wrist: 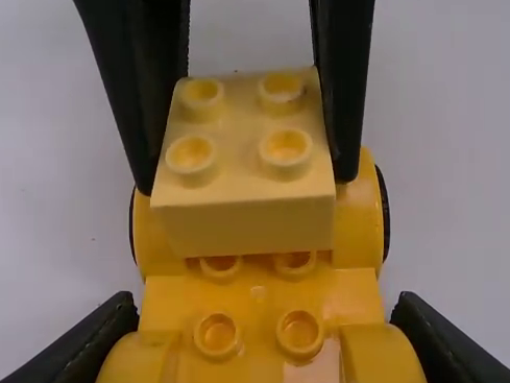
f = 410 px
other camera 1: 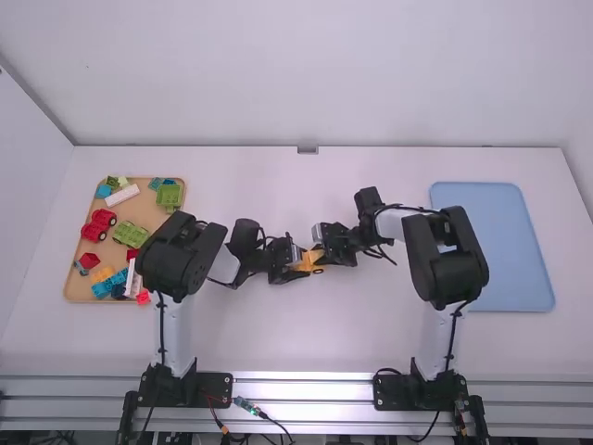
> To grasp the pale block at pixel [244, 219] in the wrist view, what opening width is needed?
3.4 centimetres
